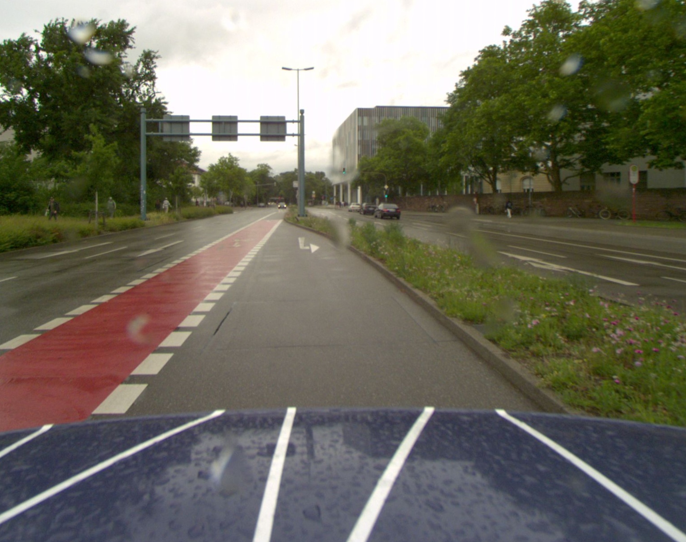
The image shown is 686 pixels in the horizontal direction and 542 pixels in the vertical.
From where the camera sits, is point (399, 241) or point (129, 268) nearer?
point (129, 268)

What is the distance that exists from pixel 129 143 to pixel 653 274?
123 feet

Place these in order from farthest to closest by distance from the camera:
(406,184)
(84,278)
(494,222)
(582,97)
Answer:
(406,184), (494,222), (582,97), (84,278)

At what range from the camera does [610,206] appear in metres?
32.6

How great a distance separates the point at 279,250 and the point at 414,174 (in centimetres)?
5434

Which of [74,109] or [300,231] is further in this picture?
[74,109]

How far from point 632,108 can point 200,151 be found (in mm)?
47072

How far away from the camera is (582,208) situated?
34734mm

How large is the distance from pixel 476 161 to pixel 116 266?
130 feet

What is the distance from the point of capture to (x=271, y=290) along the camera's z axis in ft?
25.6

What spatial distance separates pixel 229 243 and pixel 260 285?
8.71m

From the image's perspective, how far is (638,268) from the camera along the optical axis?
11321mm

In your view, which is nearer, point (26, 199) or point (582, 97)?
point (26, 199)

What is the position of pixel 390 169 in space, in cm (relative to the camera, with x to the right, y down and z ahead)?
(691, -1571, 6244)

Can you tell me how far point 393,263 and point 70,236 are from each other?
13904 mm

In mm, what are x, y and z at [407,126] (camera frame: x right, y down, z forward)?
(10531, -24303, 67544)

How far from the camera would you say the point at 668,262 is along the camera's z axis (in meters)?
13.1

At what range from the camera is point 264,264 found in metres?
10.9

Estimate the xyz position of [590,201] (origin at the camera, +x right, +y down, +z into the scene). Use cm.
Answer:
(1895, -569, 3396)

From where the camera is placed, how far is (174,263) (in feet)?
36.6

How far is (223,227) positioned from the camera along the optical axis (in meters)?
24.4

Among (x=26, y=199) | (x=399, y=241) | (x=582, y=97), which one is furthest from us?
(x=582, y=97)

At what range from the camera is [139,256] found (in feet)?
41.1
